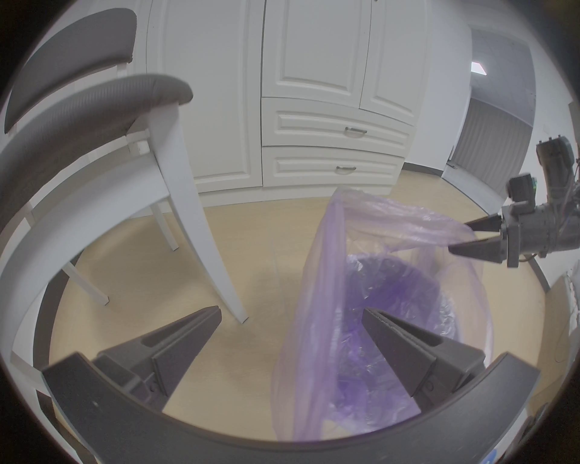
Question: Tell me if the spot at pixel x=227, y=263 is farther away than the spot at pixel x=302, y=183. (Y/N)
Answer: N

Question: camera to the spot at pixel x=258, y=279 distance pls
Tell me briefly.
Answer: 44.3 centimetres, roughly.

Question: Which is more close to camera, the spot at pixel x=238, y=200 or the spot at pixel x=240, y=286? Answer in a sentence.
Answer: That would be the spot at pixel x=240, y=286.

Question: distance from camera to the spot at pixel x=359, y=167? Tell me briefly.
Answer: Depth: 71.5 centimetres.

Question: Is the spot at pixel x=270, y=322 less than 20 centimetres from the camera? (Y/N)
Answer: N

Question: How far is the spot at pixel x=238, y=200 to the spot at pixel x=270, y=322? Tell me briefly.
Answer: roughly 55.6 centimetres

